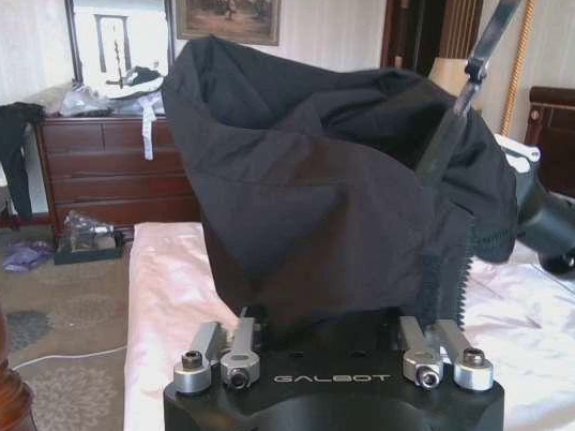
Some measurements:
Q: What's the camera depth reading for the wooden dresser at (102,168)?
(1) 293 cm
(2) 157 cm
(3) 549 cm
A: 1
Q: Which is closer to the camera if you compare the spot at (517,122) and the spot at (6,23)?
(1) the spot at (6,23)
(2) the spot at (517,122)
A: 2
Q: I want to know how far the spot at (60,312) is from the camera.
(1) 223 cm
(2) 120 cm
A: 1
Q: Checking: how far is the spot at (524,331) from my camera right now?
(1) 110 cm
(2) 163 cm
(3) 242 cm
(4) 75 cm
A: 1
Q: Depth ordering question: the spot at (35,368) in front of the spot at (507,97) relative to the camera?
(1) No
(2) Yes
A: 2
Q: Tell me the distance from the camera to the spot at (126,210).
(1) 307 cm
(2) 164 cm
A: 1
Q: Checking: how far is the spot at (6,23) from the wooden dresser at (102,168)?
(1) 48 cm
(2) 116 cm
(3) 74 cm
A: 2
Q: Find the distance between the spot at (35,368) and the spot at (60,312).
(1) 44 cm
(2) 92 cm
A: 1
